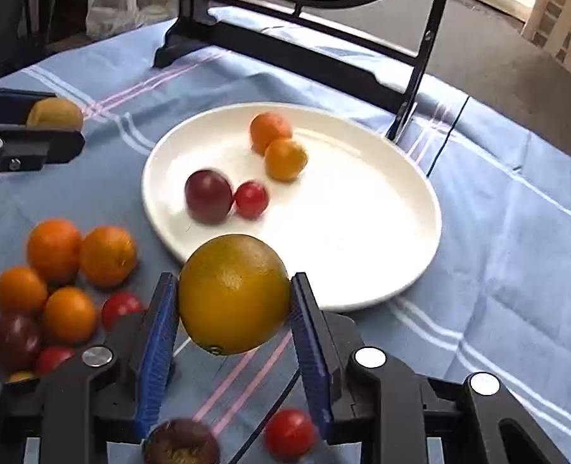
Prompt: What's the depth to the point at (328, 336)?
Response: 9.2 centimetres

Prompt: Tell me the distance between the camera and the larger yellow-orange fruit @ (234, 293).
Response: 11.3 centimetres

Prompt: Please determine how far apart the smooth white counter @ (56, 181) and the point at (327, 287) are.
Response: I can't answer that: there isn't a smooth white counter in the photo.

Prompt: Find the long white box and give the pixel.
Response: This image doesn't seem to have a long white box in it.

